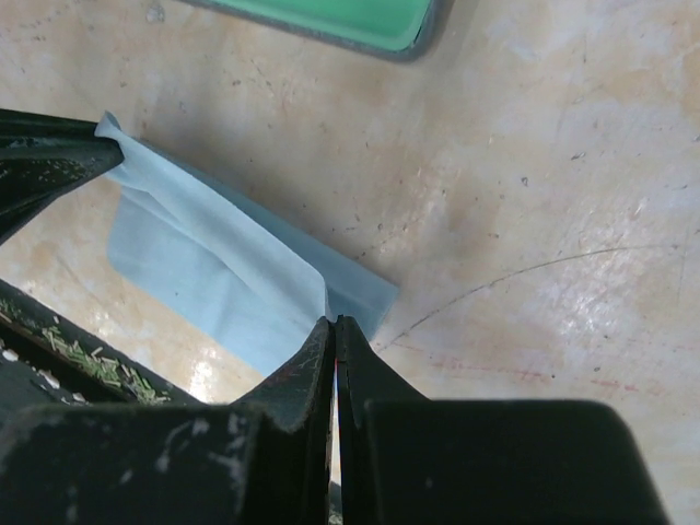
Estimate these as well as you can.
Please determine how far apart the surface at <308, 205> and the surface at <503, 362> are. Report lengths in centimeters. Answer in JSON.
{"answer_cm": 9.7}
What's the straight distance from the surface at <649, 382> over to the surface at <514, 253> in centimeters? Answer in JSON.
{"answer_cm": 6.4}
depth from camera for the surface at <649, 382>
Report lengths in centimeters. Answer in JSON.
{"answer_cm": 14.7}
